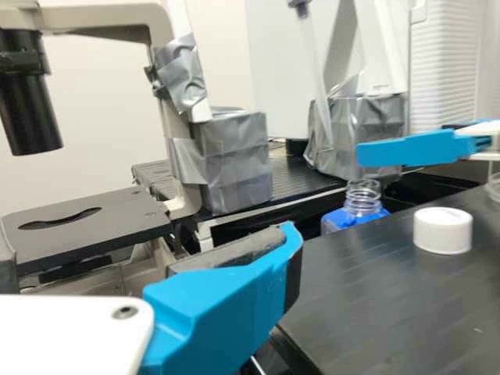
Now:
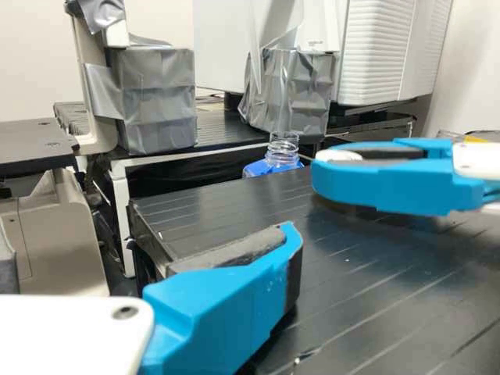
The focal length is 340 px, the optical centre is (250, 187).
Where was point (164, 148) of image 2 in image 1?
[244, 205]
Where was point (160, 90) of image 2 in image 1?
[238, 152]
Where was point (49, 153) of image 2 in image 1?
[150, 223]
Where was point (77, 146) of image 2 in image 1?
[168, 212]
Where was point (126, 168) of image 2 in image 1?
[211, 228]
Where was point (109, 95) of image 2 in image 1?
[195, 164]
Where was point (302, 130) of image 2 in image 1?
[376, 172]
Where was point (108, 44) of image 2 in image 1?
[194, 120]
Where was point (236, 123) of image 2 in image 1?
[303, 169]
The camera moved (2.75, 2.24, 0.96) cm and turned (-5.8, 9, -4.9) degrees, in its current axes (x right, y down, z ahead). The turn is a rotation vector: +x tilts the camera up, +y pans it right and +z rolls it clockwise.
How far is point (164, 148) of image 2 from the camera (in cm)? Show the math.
In image 1: (244, 205)
Lens distortion: small
Corrected for the turn = (244, 205) rotated by (5.8, -9, 4.9) degrees = (190, 168)
Parallax in x = 190 - 164 = 26 px
Pixels from centre = 190 - 250 = -60 px
Depth = (focal length × move right - pixels from centre × move ahead) / parallax = (340 × 2.75 - (-60) × 0.96) / 26 = (935 - (-57.6)) / 26 = 992.6 / 26 = 38.2 cm
